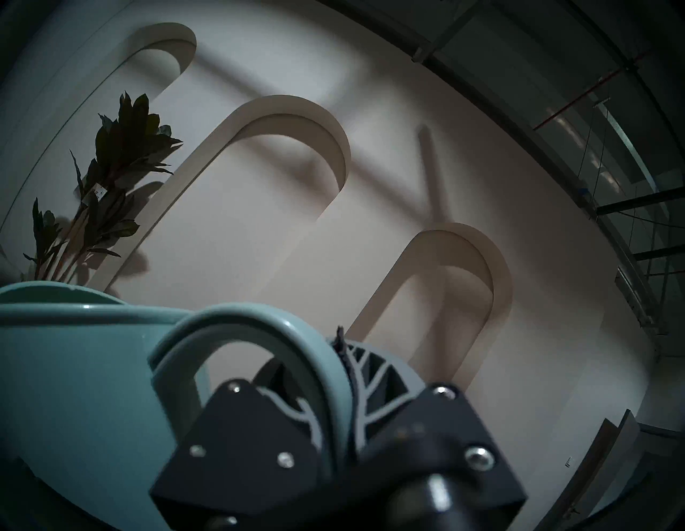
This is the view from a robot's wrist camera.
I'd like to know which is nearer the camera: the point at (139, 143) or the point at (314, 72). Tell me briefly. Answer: The point at (139, 143), I think.
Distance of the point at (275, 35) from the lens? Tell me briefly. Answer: About 158 centimeters.
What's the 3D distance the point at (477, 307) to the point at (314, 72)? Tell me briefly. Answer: Looks like 191 centimeters.
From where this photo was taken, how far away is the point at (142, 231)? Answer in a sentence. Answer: I'd say 142 centimeters.
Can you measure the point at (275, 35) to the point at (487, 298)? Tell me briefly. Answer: Just about 236 centimeters.
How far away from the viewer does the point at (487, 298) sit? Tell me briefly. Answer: Approximately 174 centimeters.
